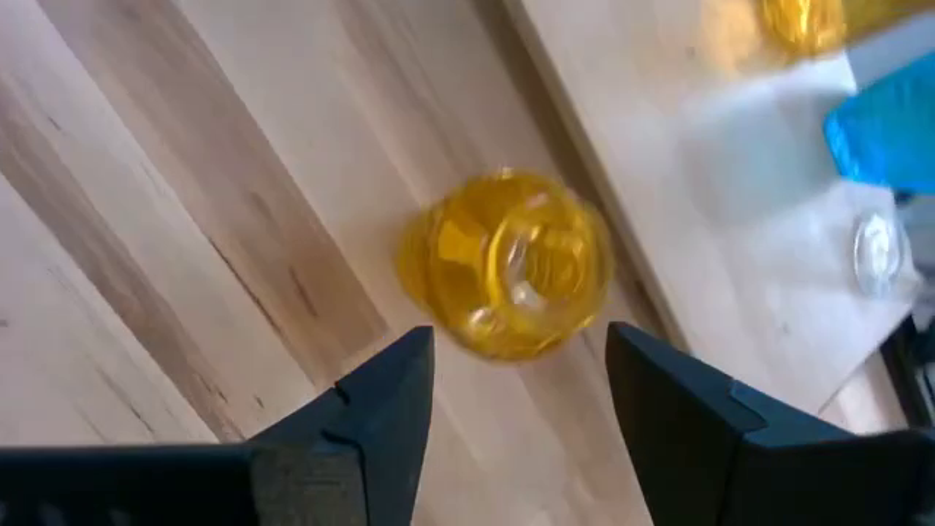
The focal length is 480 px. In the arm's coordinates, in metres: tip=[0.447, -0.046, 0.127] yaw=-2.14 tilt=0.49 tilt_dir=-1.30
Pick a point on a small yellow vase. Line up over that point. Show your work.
Small yellow vase: at (509, 263)
Where the gripper would land: (452, 319)
Offset right in the image: about 0.014 m
Offset up in the image: about 0.019 m
Image right, in the arm's axes = (cos(yaw), sin(yaw)) = (cos(-2.14), sin(-2.14)) = (-0.539, -0.842)
Image up, in the arm's axes = (-sin(yaw), cos(yaw)) = (0.842, -0.539)
Move = offset right * image right + offset up * image up = 0.014 * (-0.539, -0.842) + 0.019 * (0.842, -0.539) = (0.008, -0.022) m
New position = tip + move = (0.447, -0.046) + (0.008, -0.022) = (0.455, -0.068) m
Distance to move = sqrt(0.008^2 + (-0.022)^2) = 0.023 m
Lined up before moving (within 0.02 m)? 0.023 >= 0.02, so no
